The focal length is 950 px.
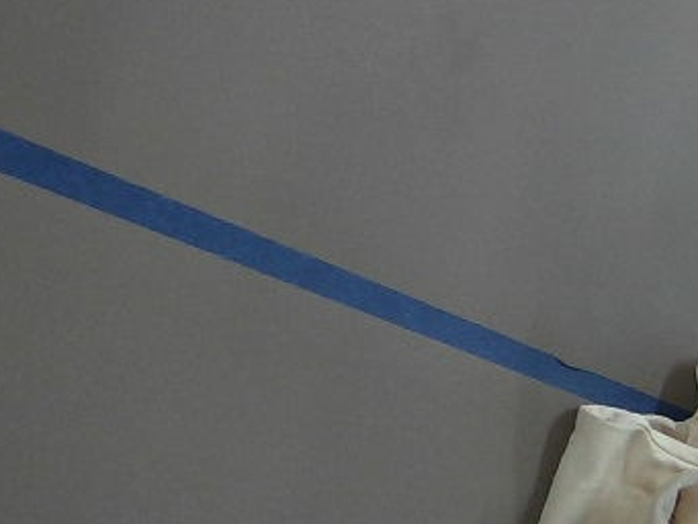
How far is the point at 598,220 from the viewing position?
0.341 metres

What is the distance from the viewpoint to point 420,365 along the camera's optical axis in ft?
0.998

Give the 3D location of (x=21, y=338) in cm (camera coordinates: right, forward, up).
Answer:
(-8.2, 24.4, -1.9)

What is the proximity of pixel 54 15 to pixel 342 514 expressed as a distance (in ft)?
0.540

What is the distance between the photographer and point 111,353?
25.5 centimetres

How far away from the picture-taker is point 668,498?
34.1cm

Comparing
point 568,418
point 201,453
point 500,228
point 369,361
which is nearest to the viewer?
point 201,453

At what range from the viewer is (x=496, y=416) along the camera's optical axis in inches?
12.64

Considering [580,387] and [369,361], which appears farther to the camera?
[580,387]

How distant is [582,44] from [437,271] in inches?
4.01

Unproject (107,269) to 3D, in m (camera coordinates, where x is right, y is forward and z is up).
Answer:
(-0.063, 0.254, -0.002)

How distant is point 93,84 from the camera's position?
0.249 m

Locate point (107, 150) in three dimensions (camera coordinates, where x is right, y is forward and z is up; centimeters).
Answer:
(-6.3, 25.2, 2.9)

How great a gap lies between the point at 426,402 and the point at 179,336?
0.086 m

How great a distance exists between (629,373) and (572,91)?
0.107 m

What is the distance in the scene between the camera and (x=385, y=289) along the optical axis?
0.972 ft

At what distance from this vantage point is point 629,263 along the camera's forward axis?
0.350 meters

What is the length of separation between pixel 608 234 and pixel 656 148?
1.61 inches

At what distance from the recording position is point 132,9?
253mm

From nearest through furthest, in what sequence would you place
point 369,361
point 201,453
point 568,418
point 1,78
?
point 1,78, point 201,453, point 369,361, point 568,418

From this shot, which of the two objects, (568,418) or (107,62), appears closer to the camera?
(107,62)

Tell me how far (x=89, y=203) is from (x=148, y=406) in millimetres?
56
